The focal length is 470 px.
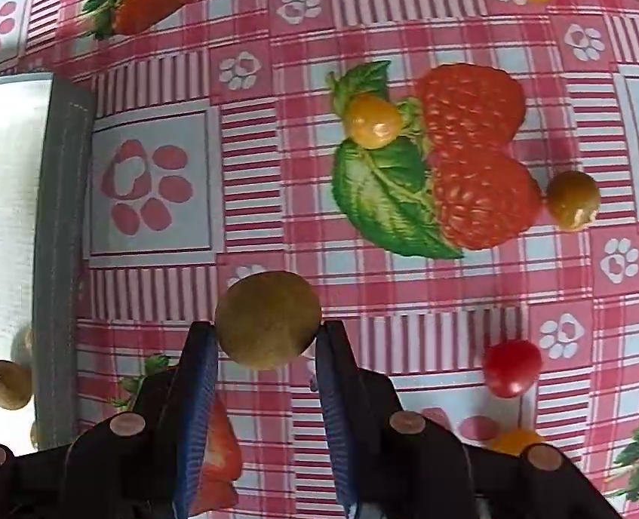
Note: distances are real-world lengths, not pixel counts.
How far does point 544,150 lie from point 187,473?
171 millimetres

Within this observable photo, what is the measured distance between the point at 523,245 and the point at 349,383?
11.5 cm

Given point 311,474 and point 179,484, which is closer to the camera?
point 179,484

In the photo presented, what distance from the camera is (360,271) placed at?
0.603 feet

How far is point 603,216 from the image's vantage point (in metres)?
0.17

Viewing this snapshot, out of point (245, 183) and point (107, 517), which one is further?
point (245, 183)

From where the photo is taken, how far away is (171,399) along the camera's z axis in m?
0.08

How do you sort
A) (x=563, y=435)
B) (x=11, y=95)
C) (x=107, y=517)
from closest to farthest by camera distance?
(x=107, y=517), (x=563, y=435), (x=11, y=95)

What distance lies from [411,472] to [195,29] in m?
0.20

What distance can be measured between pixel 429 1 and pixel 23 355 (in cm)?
26.7

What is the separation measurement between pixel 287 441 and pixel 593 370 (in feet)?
0.44

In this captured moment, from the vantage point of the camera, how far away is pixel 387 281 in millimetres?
182

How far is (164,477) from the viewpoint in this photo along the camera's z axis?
0.07m

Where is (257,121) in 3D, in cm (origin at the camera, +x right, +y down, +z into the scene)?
(-2.6, -5.9, 19.0)

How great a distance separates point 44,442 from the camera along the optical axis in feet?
0.58

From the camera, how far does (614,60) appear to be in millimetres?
163

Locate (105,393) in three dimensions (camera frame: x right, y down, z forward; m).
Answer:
(-0.102, 0.067, 0.203)

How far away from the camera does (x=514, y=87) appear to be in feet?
0.56

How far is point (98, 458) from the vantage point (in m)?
0.07

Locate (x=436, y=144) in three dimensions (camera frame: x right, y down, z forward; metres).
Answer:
(0.047, -0.045, 0.178)

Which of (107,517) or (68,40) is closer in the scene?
(107,517)

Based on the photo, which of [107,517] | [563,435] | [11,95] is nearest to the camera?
[107,517]

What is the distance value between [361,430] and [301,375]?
0.364 feet
